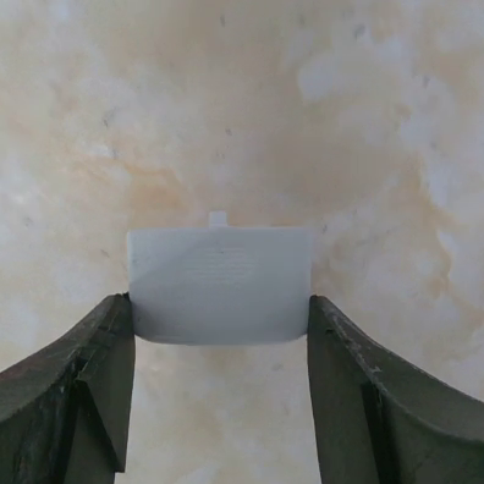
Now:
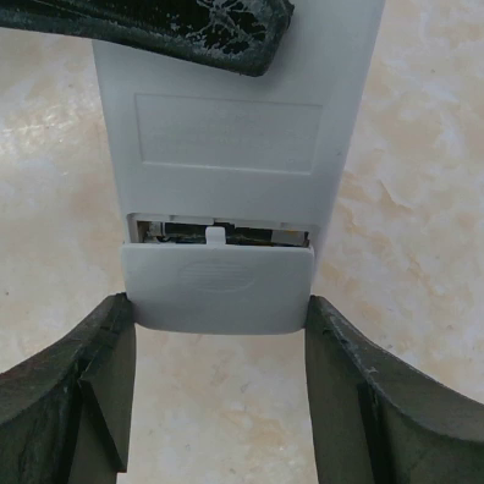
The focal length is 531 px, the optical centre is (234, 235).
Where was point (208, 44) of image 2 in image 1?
moved
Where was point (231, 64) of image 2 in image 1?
moved
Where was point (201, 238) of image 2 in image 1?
moved
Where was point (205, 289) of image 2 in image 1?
moved
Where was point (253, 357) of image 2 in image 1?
[119, 65]
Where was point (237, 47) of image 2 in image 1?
moved
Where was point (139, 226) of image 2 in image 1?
moved
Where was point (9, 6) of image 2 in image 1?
moved
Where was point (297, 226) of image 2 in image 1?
moved
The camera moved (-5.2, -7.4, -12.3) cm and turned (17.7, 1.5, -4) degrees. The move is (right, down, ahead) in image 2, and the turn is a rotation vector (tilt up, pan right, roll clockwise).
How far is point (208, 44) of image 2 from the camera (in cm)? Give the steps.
Match in image 1: it moved, so can't triangulate
Depth ~ 8.6 cm
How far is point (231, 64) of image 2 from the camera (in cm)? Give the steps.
Match in image 1: it moved, so can't triangulate
Depth ~ 8.9 cm
